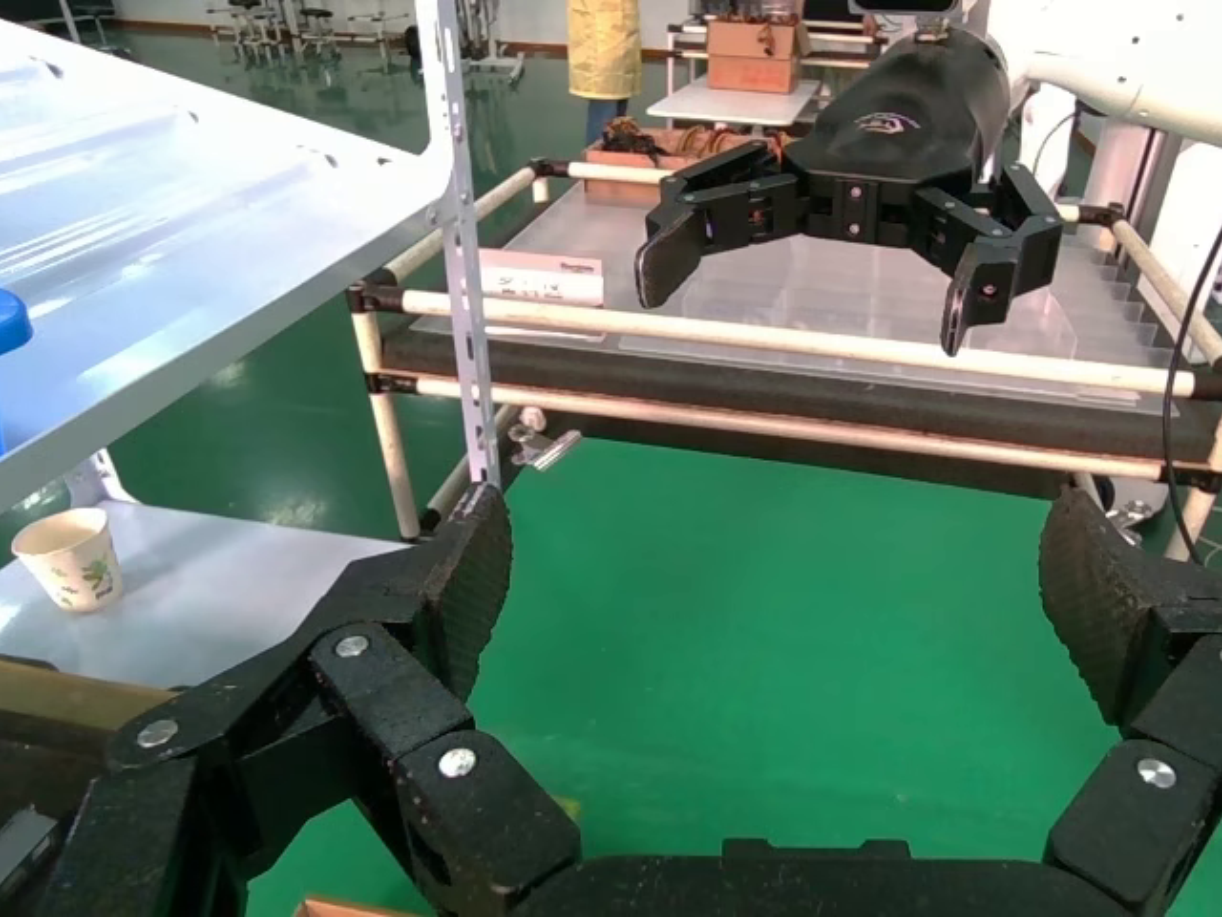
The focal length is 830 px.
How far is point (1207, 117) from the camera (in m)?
0.496
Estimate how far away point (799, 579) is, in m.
0.702
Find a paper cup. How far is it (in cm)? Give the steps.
Pixel: (62, 545)
Endpoints: (53, 515), (85, 611)
Size in pixels = sqrt((85 - 53)^2 + (611 - 515)^2) = 101 px
True size ≈ 10.1 cm
Depth = focal length * true size / size in pixels = 830 * 10.1 / 101 = 83.0 cm
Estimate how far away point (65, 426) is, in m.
0.342
